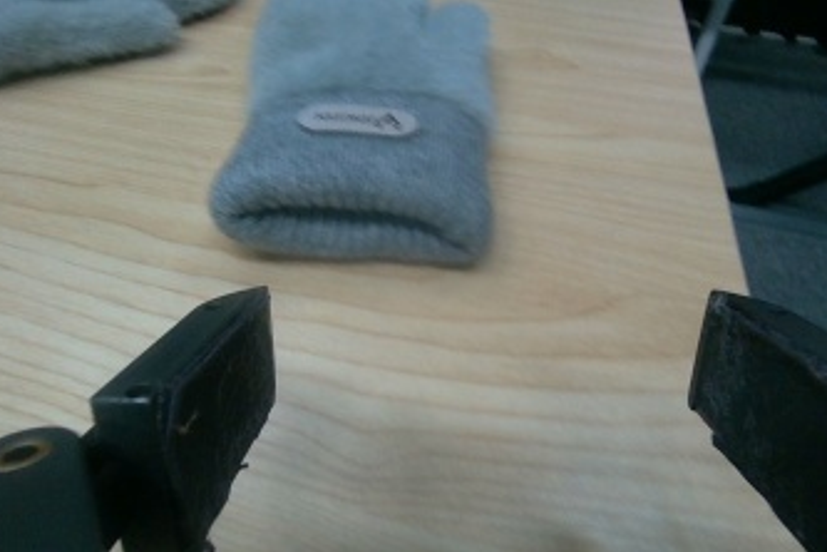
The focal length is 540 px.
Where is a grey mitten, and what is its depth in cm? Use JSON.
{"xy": [353, 175], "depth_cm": 15.4}
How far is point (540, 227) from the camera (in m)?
0.190
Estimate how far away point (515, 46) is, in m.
0.293
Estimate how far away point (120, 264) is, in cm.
16.8
